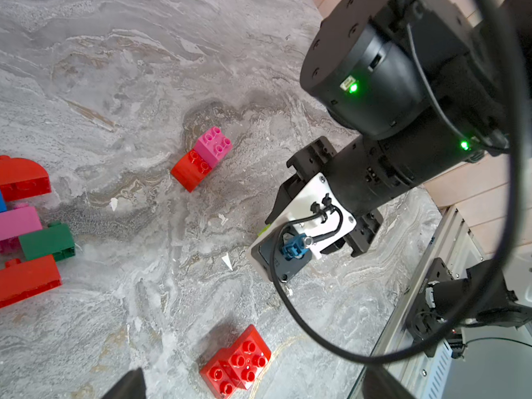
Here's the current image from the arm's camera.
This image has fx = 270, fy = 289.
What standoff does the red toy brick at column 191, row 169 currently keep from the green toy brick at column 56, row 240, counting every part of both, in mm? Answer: 118
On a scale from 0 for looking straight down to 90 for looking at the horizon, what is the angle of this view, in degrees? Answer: 42
